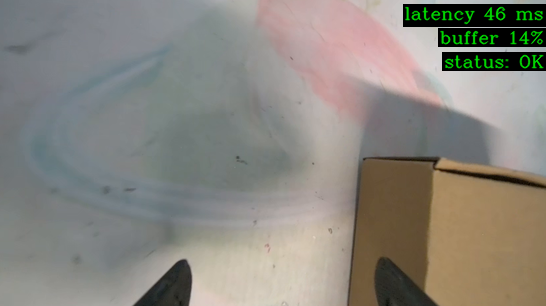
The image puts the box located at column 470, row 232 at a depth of 4.4 inches.
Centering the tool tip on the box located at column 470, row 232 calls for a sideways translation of 3.8 inches to the right.
